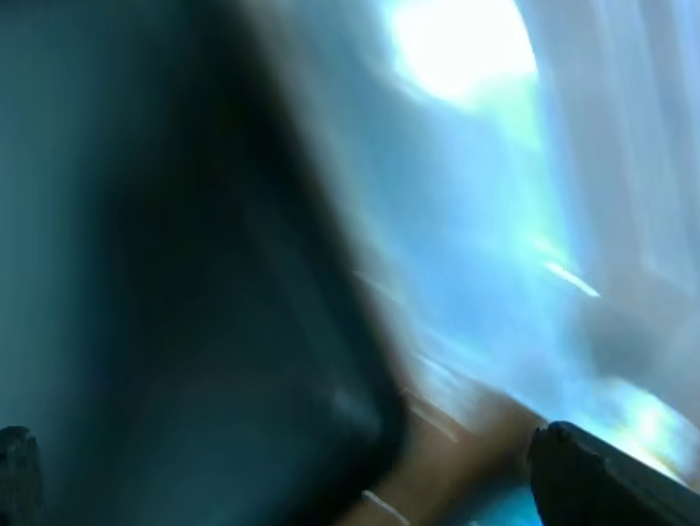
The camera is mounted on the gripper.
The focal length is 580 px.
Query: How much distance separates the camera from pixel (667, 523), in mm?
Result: 67
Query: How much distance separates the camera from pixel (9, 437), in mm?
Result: 85
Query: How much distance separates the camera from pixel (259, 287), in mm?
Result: 263
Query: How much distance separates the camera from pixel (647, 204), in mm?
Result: 428
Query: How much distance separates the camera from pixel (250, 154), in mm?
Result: 250
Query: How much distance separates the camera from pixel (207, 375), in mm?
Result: 254
